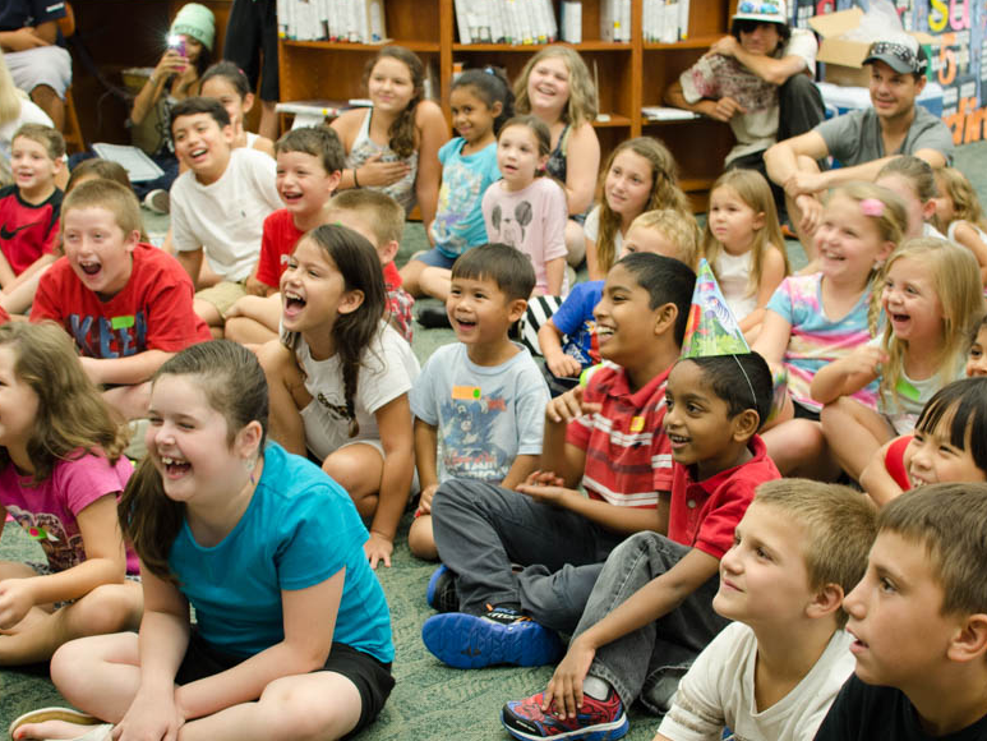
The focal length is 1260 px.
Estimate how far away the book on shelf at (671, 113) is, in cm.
593.4
